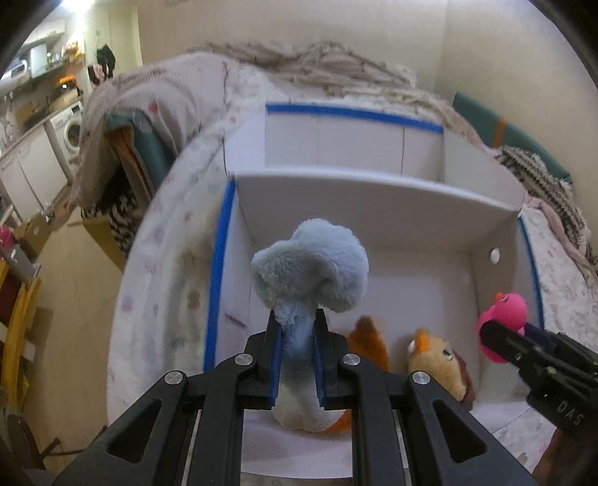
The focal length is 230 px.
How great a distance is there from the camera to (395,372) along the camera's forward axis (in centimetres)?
22.5

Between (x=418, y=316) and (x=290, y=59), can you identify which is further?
(x=290, y=59)

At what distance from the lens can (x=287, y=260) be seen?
95 mm

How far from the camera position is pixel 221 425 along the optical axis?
1.82 inches

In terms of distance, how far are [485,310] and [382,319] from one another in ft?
0.55

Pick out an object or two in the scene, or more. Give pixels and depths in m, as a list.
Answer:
- yellow plush [437, 359]: 0.171 m
- orange plush [370, 346]: 0.195 m
- blue plush [312, 273]: 0.095 m

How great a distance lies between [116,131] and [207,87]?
0.37 m

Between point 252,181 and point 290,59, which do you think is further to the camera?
point 290,59

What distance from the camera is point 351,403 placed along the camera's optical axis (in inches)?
2.51

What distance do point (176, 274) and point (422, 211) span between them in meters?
0.32

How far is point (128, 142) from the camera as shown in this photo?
298mm

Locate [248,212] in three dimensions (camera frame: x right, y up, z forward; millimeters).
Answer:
(-49, 42, 229)

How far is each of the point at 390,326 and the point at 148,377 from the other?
29.2 cm

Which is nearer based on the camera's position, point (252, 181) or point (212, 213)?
point (252, 181)

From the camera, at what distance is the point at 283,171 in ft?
0.60

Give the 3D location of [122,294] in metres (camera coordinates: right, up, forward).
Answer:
(-0.253, -0.058, 0.262)

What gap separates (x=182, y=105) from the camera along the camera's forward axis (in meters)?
0.37

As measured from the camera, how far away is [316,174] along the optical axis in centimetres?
18.0
